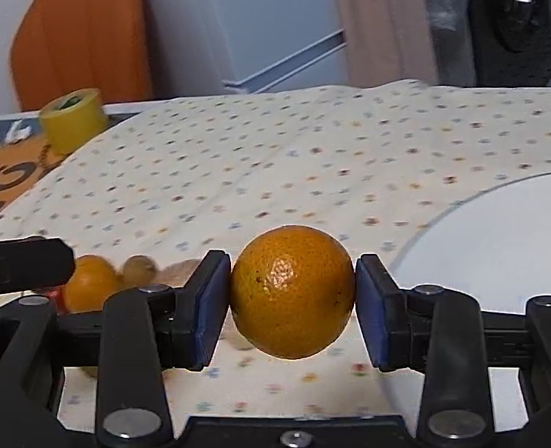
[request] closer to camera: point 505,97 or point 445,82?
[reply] Point 505,97, it seems.
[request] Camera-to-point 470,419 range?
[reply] Maybe 6.1 centimeters.
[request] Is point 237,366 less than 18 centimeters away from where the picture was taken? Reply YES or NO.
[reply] NO
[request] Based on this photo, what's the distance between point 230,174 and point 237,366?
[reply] Estimated: 21.6 centimeters.
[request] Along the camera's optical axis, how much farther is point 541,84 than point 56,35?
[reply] Something like 66.7 centimeters.
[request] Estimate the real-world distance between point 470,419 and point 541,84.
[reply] It comes to 216.1 centimeters.
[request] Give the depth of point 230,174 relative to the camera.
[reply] Close to 47.1 centimeters.
